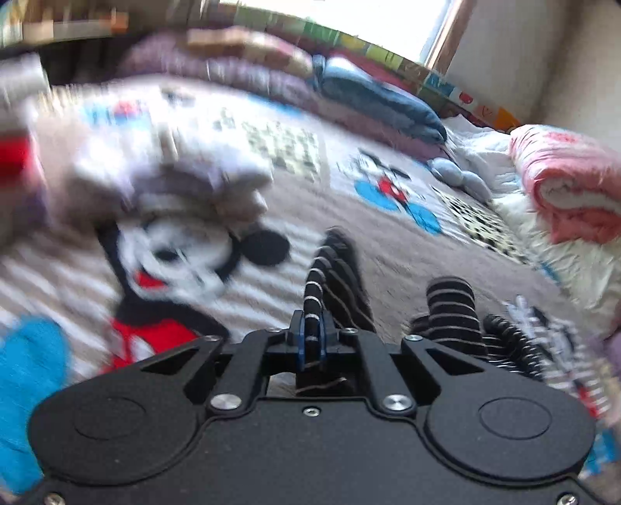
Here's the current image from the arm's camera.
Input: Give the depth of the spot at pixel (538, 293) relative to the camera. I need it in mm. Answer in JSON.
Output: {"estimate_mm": 456}
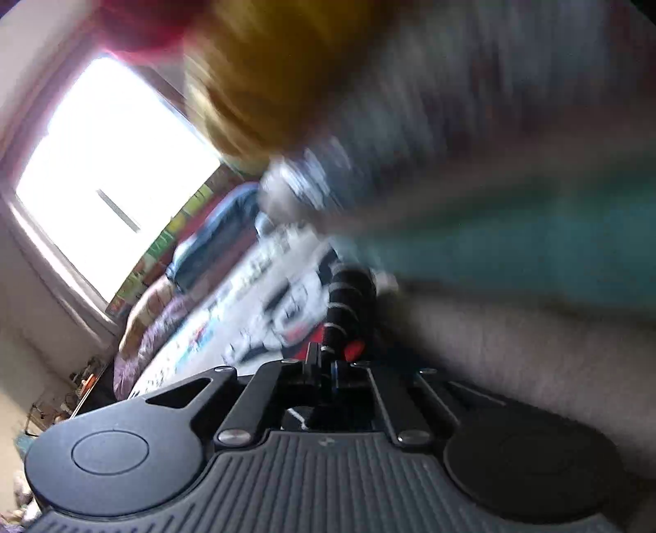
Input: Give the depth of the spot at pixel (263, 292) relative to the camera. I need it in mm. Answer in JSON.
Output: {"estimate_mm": 437}
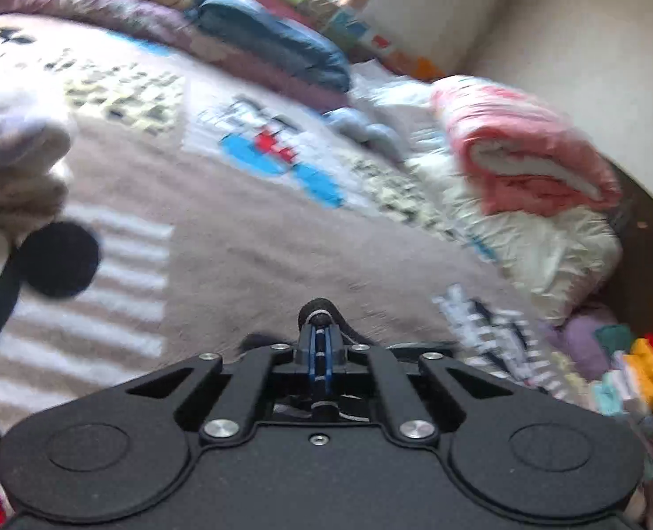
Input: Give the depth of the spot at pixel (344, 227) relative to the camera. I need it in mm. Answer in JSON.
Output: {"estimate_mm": 376}
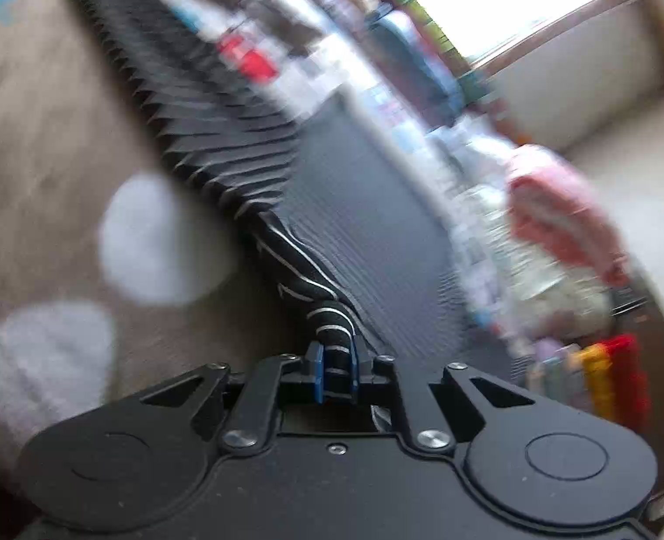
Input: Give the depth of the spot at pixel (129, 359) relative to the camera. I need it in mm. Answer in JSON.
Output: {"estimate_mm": 101}
